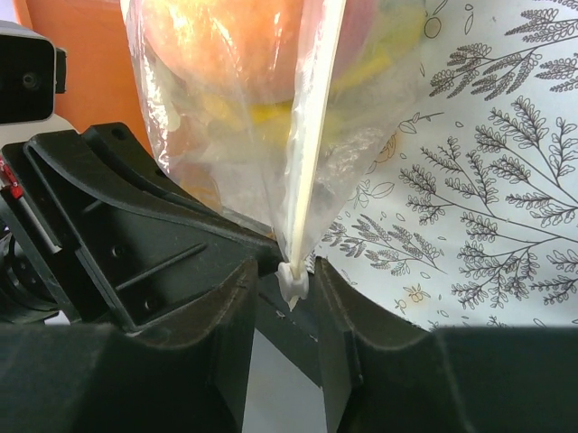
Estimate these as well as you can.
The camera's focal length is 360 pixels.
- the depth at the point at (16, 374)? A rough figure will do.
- Somewhere near 3 cm.
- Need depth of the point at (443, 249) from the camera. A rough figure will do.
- Looks like 19 cm.
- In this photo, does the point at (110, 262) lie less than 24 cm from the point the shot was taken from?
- Yes.
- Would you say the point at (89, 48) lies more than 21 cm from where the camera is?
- Yes.
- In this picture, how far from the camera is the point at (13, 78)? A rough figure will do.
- The depth is 17 cm.
